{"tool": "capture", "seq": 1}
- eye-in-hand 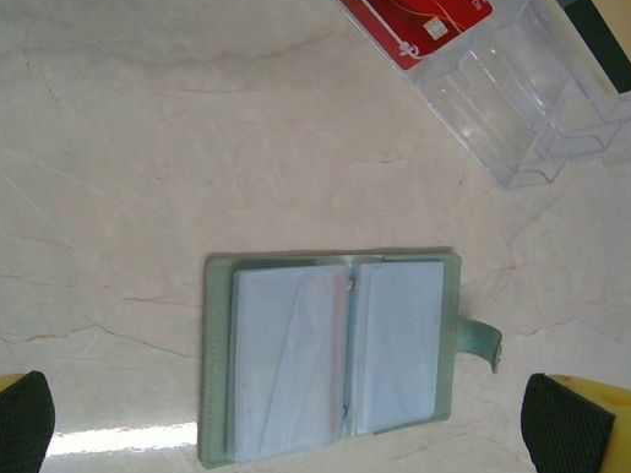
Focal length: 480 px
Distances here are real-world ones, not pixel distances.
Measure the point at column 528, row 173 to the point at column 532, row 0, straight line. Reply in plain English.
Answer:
In the real scene, the point at column 528, row 173 and the point at column 532, row 0 are separated by 11.1 cm, point to point.
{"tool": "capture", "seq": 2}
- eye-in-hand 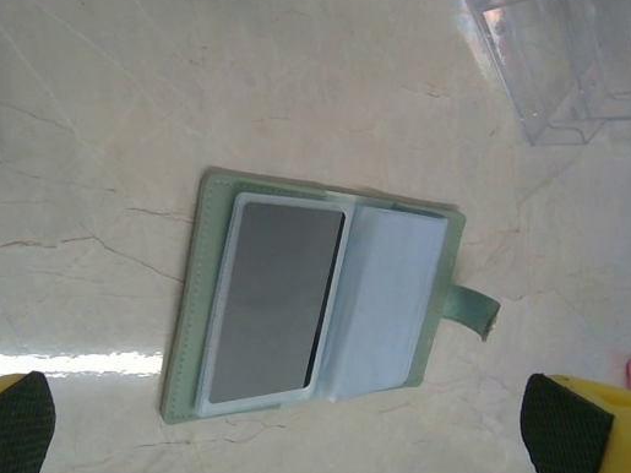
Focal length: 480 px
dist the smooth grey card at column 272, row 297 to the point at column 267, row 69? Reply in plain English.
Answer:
From the smooth grey card at column 272, row 297 to the point at column 267, row 69 it is 9.3 cm.
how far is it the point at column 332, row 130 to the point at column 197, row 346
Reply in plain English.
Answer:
From the point at column 332, row 130 to the point at column 197, row 346 it is 10.8 cm.
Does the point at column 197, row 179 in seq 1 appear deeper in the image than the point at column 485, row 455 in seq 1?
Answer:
No.
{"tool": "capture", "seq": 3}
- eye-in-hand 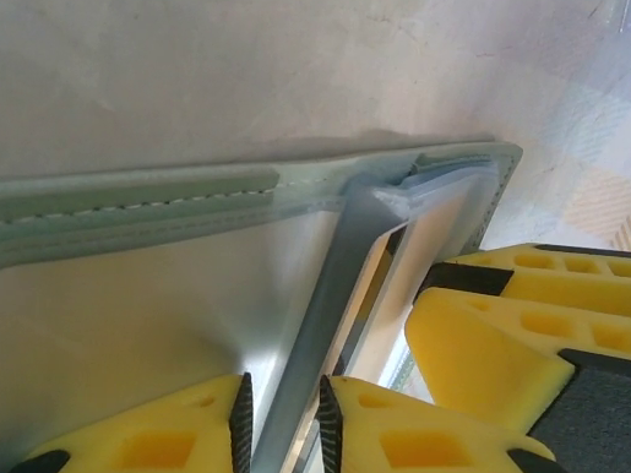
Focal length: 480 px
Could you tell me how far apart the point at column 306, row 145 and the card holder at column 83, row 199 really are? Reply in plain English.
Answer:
distance from the point at column 306, row 145 to the card holder at column 83, row 199 is roughly 3.7 cm
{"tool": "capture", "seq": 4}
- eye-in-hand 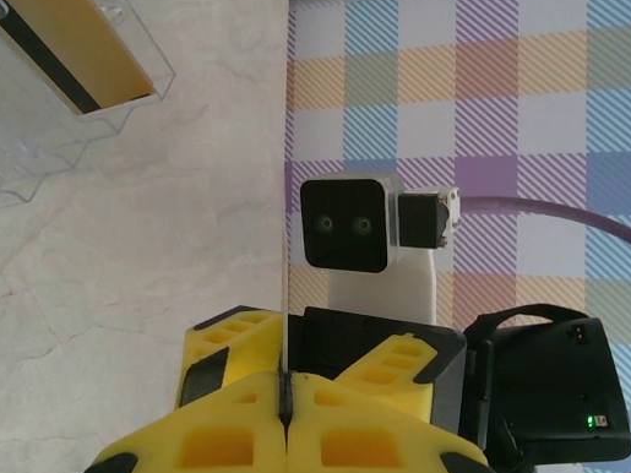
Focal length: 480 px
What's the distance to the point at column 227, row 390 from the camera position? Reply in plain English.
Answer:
The distance between the camera and the point at column 227, row 390 comes out to 8.1 cm.
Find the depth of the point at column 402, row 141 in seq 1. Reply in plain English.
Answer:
The range from the camera to the point at column 402, row 141 in seq 1 is 27.7 cm.
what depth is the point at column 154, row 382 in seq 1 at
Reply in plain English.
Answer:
The range from the camera to the point at column 154, row 382 in seq 1 is 22.2 cm.
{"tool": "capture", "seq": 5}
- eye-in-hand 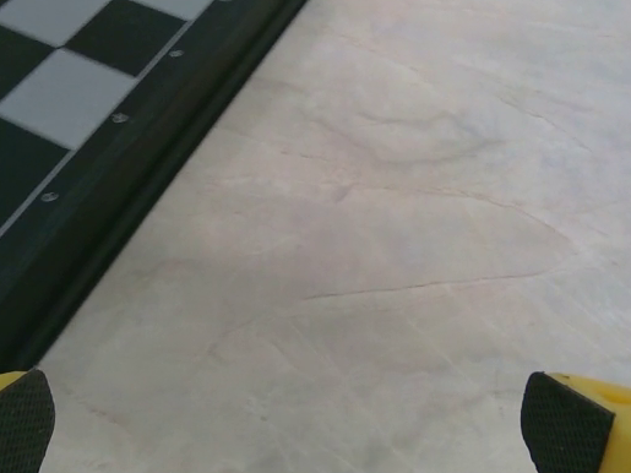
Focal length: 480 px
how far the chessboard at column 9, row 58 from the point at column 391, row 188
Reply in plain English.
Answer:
From the chessboard at column 9, row 58 to the point at column 391, row 188 it is 17.2 cm.
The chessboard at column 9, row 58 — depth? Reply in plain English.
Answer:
From the lens, the chessboard at column 9, row 58 is about 18.7 cm away.
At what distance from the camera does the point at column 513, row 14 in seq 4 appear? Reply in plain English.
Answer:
Seen from the camera, the point at column 513, row 14 in seq 4 lies at a depth of 72.3 cm.
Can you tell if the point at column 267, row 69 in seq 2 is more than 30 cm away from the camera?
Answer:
No.
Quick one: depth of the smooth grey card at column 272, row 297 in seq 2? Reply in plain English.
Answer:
The camera sees the smooth grey card at column 272, row 297 in seq 2 at a depth of 20.4 cm.
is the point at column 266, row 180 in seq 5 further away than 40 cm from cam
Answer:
No.
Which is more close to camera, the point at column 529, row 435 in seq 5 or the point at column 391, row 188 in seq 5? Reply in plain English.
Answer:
Measured from the camera, the closer of the point at column 529, row 435 in seq 5 and the point at column 391, row 188 in seq 5 is the point at column 529, row 435 in seq 5.
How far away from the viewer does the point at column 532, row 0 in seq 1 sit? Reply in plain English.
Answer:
The distance from the camera to the point at column 532, row 0 in seq 1 is 26.6 cm.
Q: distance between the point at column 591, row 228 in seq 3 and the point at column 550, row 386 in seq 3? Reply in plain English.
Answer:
From the point at column 591, row 228 in seq 3 to the point at column 550, row 386 in seq 3 it is 36.4 cm.
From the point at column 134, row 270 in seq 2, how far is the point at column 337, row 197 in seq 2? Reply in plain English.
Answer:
The real-world distance between the point at column 134, row 270 in seq 2 and the point at column 337, row 197 in seq 2 is approximately 9.3 cm.
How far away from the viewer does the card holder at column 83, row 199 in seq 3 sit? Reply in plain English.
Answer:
The distance from the camera to the card holder at column 83, row 199 in seq 3 is 5.3 cm.
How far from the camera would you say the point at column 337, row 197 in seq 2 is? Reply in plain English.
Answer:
The estimated depth of the point at column 337, row 197 in seq 2 from the camera is 21.7 cm.
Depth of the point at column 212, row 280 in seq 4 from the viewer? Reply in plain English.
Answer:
In camera coordinates, the point at column 212, row 280 in seq 4 has a depth of 54.0 cm.
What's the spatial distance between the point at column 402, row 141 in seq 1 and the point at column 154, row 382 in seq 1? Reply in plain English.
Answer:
The real-world distance between the point at column 402, row 141 in seq 1 and the point at column 154, row 382 in seq 1 is approximately 18.3 cm.
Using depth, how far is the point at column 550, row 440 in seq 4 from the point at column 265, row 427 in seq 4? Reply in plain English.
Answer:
The vector from the point at column 550, row 440 in seq 4 to the point at column 265, row 427 in seq 4 has a length of 23.8 cm.
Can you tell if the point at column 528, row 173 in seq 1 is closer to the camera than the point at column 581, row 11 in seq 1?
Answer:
No.
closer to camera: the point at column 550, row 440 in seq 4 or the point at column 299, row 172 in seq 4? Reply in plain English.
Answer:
Of the two, the point at column 550, row 440 in seq 4 and the point at column 299, row 172 in seq 4, the one nearest the camera is the point at column 550, row 440 in seq 4.
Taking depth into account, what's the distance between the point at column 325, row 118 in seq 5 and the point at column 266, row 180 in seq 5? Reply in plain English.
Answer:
The real-world distance between the point at column 325, row 118 in seq 5 and the point at column 266, row 180 in seq 5 is approximately 4.6 cm.
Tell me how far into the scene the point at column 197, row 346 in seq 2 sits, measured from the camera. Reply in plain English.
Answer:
The point at column 197, row 346 in seq 2 lies at roughly 19.6 cm from the camera.
